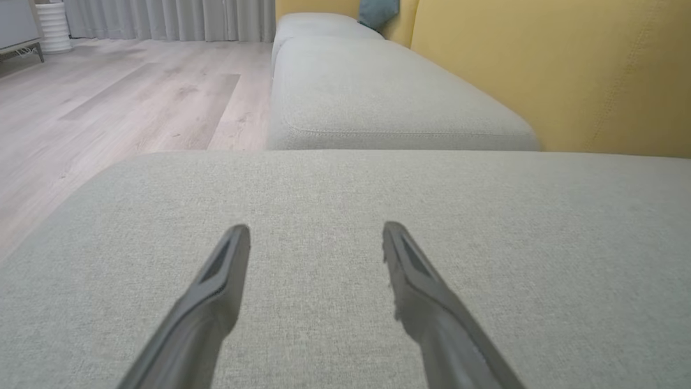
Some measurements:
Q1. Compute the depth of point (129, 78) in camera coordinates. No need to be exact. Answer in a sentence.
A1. The depth is 205 centimeters.

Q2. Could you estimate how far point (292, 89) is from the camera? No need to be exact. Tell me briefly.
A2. 82 centimeters or so.

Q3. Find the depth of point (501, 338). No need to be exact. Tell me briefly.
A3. About 24 centimeters.

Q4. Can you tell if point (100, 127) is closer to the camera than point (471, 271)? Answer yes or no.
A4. No.

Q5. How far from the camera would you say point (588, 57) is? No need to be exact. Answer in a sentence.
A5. It's 69 centimeters away.

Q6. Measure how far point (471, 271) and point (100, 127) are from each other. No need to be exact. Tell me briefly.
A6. Close to 164 centimeters.

